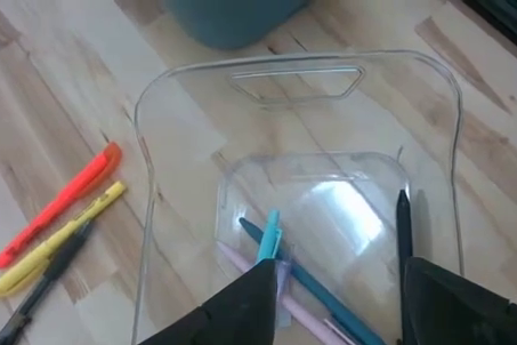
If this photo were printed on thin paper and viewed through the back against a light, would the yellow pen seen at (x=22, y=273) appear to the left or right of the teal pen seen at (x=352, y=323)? right
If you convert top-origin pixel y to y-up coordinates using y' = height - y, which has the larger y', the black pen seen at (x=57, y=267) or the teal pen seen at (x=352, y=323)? the black pen
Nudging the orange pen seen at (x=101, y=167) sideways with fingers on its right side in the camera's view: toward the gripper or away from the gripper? away from the gripper
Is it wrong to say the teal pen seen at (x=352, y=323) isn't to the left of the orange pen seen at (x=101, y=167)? no
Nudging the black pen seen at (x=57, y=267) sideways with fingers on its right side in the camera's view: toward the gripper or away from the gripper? away from the gripper
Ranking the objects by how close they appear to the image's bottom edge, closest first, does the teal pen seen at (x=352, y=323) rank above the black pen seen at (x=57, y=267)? yes
